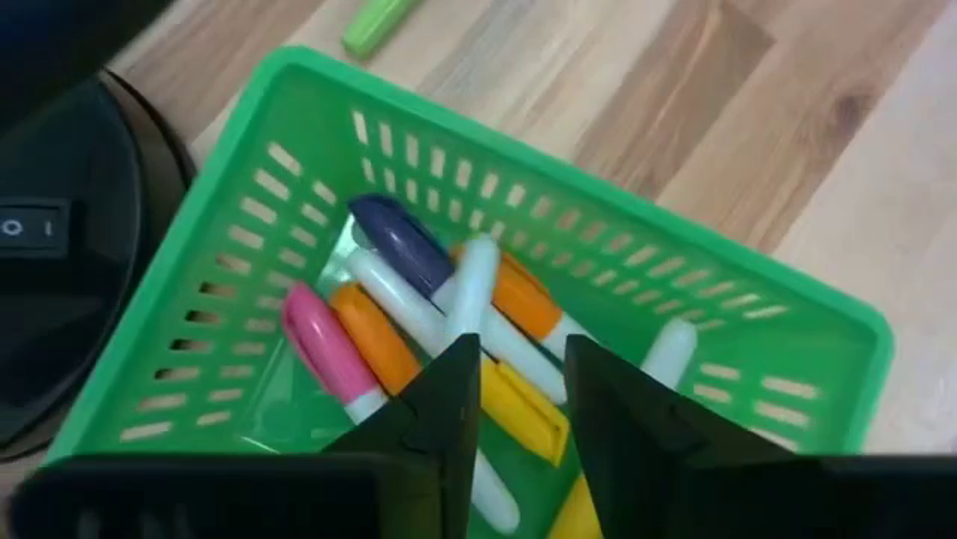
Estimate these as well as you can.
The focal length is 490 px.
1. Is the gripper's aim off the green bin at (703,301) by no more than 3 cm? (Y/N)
N
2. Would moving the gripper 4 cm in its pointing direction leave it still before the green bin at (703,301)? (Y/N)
N
